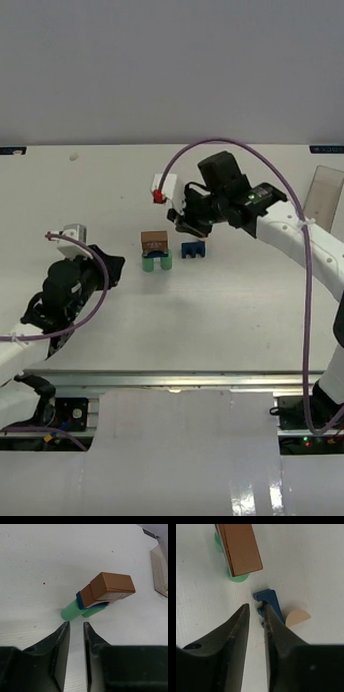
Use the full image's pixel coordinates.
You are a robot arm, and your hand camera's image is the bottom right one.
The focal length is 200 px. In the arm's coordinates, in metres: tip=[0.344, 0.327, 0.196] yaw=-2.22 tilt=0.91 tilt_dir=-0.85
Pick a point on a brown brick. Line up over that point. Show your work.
Brown brick: at (239, 541)
Going straight down, the gripper lands at: (233, 596)
Error right in the picture ≈ -0.008 m, ignoring height (the point only appears right of the landing spot because of the viewpoint)
Error up in the picture ≈ 0.057 m
Picture right, in the arm's axes = (cos(yaw), sin(yaw)) = (cos(-2.22), sin(-2.22)) = (-0.605, -0.797)
Picture up, in the arm's axes = (-sin(yaw), cos(yaw)) = (0.797, -0.605)
Move = error right × picture right + error up × picture up = -0.008 × (-0.605, -0.797) + 0.057 × (0.797, -0.605) = (0.050, -0.028) m
Target = tip + move = (0.344, 0.327) + (0.050, -0.028) = (0.394, 0.299) m
Distance to move = √(0.050² + (-0.028)²) = 0.057 m
Lined up before moving (within 0.02 m)? 0.057 ≥ 0.02, so no
